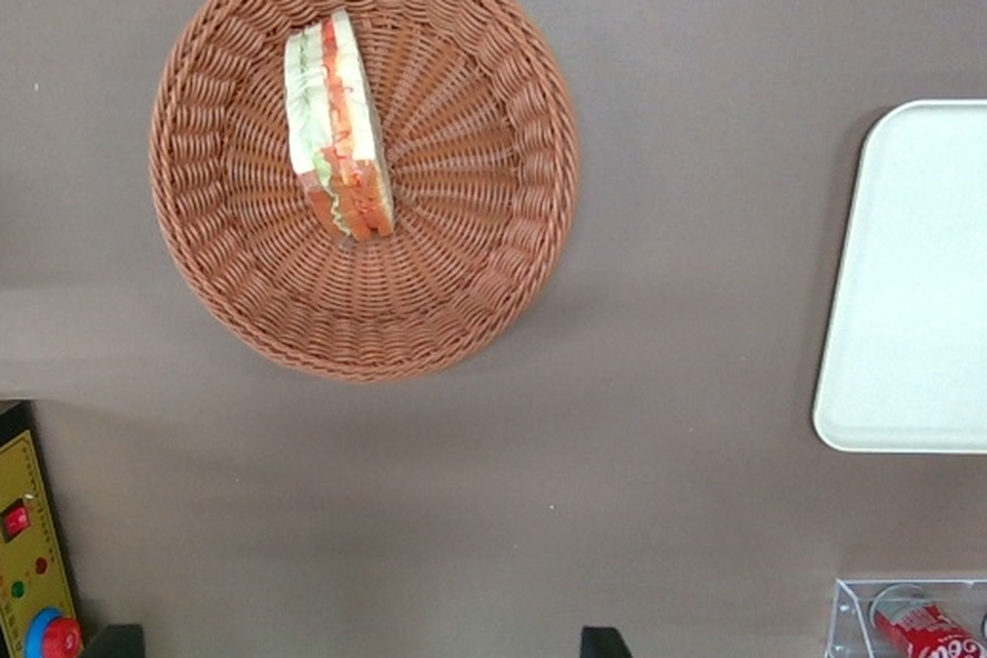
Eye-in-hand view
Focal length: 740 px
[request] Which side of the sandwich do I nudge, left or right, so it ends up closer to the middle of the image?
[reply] Left.
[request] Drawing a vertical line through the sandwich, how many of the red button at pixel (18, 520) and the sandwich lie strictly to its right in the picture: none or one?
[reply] None.
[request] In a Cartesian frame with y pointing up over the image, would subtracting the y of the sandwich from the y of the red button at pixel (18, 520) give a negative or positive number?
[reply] Negative.
